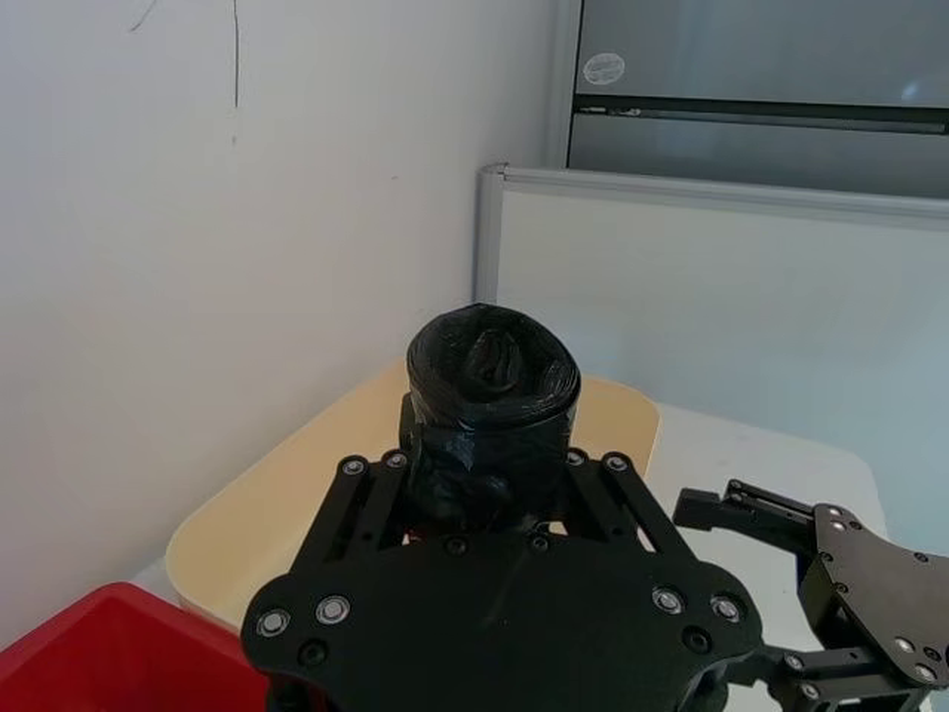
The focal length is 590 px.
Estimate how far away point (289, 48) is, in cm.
44.8
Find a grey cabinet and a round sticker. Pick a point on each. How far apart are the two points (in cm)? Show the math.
Grey cabinet: at (771, 128), depth ≈ 93.3 cm
Round sticker: at (605, 66), depth ≈ 100.1 cm
Offset across the image ≈ 28.6 cm
Depth offset = 100.1 - 93.3 = 6.8 cm
Distance = sqrt(offset across the image^2 + depth offset^2) = sqrt(28.6^2 + 6.8^2) = 29.4 cm
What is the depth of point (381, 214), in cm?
62.8
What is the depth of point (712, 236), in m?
0.72
